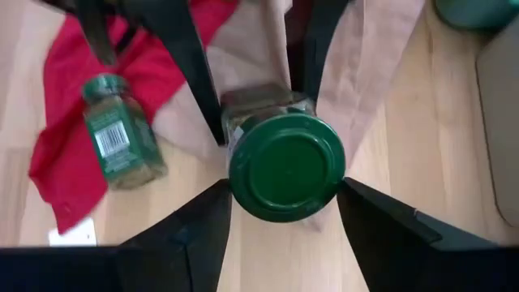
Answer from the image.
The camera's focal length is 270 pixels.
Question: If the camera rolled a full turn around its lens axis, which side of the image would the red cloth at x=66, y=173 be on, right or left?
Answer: left

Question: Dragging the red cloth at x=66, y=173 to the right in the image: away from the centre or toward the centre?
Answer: toward the centre

